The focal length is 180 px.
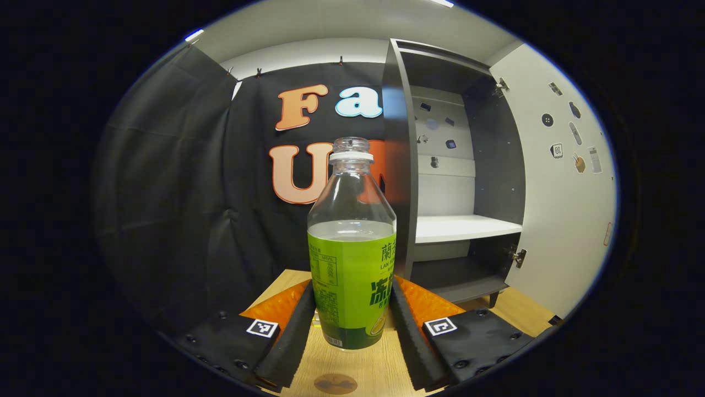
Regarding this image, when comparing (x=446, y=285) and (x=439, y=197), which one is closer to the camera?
(x=446, y=285)

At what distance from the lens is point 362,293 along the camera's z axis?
0.310 ft

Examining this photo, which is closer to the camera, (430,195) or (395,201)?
(395,201)

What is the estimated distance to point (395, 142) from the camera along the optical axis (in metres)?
0.439

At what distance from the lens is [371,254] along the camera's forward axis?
95 mm

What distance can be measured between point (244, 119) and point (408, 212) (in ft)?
3.006

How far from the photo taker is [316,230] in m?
0.103

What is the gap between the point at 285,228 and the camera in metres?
0.783

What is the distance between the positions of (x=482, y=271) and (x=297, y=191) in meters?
0.803

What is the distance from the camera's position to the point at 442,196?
0.575m

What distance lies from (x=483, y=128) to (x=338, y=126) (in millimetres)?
611

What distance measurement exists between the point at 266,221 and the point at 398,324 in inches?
32.96

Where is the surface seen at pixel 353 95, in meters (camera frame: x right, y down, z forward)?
(0.009, -0.570, 0.720)

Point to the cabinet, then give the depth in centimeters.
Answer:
(457, 182), 56.3 centimeters

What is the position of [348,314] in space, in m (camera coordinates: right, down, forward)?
(-0.002, 0.089, 0.095)

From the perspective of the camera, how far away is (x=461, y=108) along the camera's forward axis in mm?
561

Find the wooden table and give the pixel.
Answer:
[358, 375]

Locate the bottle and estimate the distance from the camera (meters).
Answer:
(352,242), 0.094 meters

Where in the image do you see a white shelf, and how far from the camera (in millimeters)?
[465, 227], 350 millimeters

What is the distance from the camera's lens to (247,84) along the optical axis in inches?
27.31

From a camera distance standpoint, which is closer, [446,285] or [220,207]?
[446,285]
